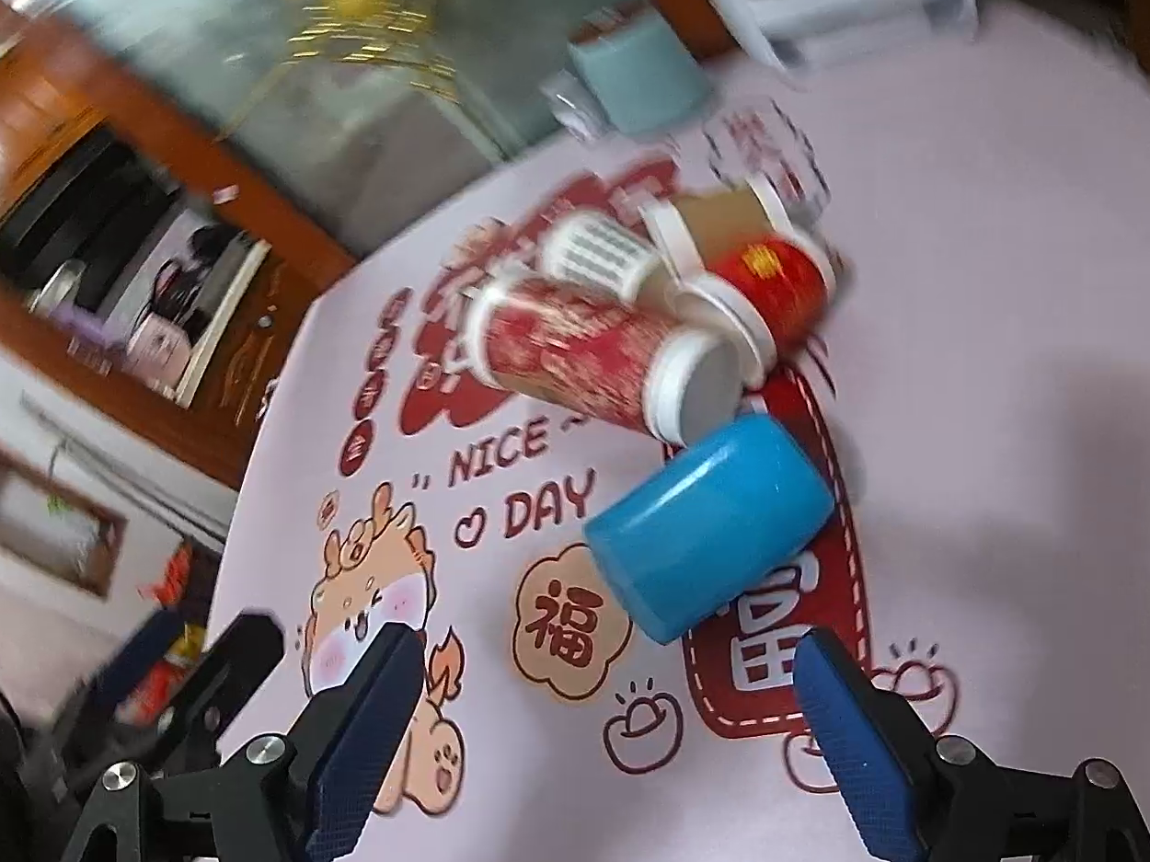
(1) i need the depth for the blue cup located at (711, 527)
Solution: Depth: 23.9 cm.
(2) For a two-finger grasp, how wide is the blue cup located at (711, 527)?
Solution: Approximately 6.9 cm.
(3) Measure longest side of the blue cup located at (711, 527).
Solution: Roughly 10.6 cm.
